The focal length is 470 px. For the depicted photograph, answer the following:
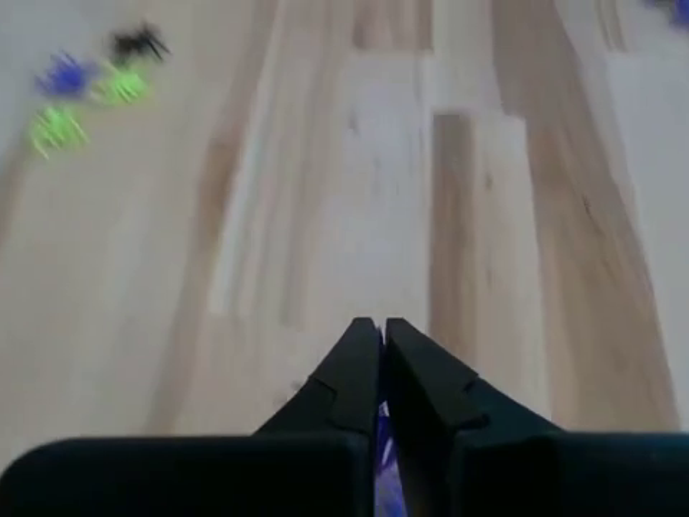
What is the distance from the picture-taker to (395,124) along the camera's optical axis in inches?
8.80

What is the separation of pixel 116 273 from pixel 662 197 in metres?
0.236

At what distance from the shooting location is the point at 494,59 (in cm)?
24.1

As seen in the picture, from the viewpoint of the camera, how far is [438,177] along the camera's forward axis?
8.25 inches

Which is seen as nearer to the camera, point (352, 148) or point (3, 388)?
point (3, 388)

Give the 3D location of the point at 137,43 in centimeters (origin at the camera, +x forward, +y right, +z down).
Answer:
(25.3, -11.4, -11.8)

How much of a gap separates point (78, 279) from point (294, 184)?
0.327ft

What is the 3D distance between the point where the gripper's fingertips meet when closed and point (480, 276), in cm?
9.1

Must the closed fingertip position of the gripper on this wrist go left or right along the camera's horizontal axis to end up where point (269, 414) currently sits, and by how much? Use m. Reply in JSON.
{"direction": "left", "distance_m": 0.037}

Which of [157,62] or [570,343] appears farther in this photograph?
[157,62]

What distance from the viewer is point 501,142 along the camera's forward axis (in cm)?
21.7

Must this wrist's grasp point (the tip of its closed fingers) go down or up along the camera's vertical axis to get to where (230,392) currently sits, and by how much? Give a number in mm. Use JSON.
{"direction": "down", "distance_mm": 31}

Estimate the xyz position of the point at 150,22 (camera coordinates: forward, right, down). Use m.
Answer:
(0.261, -0.110, -0.133)

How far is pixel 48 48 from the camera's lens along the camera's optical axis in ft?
0.832

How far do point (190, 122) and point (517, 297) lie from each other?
171 mm

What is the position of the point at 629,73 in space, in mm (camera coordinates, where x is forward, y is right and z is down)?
(234, 144, -93)

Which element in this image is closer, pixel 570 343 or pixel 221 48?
pixel 570 343

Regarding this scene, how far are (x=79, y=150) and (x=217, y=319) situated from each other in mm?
115

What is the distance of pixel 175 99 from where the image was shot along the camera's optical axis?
0.234 m

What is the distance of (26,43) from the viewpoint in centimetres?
25.5

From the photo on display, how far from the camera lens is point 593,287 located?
18.4cm

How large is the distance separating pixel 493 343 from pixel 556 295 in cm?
3.4

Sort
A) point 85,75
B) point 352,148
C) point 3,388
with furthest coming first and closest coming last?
point 85,75 > point 352,148 > point 3,388

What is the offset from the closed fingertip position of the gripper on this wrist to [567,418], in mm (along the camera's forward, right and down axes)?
(54, 69, 38)

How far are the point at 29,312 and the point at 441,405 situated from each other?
0.185 m

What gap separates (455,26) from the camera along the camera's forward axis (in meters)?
0.252

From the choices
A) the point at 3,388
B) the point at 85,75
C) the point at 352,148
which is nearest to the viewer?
the point at 3,388
